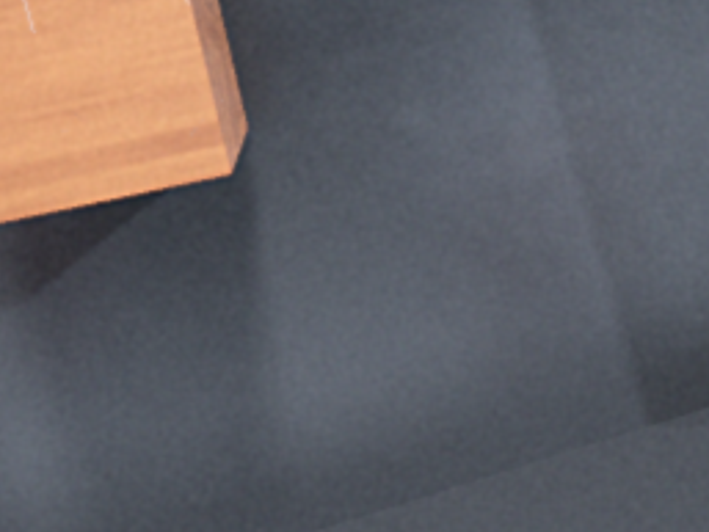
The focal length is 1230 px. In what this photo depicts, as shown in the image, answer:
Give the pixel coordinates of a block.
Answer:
(75, 56)

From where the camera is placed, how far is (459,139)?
137 mm

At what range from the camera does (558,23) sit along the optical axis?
5.26 inches

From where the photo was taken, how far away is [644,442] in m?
0.143

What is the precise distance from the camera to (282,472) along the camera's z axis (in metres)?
0.147

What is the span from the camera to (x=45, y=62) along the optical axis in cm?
10.9

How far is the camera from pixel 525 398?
0.145 metres

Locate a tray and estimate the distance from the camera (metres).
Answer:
(440, 260), 0.140 metres

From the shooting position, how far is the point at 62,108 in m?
0.110
